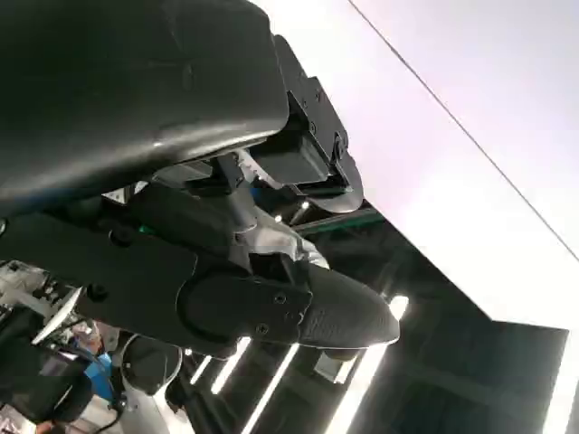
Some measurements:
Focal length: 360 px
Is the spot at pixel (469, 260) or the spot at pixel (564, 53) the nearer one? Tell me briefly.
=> the spot at pixel (564, 53)
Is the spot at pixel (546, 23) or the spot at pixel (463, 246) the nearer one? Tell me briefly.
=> the spot at pixel (546, 23)
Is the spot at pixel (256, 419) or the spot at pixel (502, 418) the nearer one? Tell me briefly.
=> the spot at pixel (502, 418)
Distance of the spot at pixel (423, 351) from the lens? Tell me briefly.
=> Somewhere near 2.550 meters.
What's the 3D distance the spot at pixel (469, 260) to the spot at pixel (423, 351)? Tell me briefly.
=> roughly 1.918 meters
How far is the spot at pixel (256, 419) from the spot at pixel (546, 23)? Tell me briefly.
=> Close to 3.797 meters.
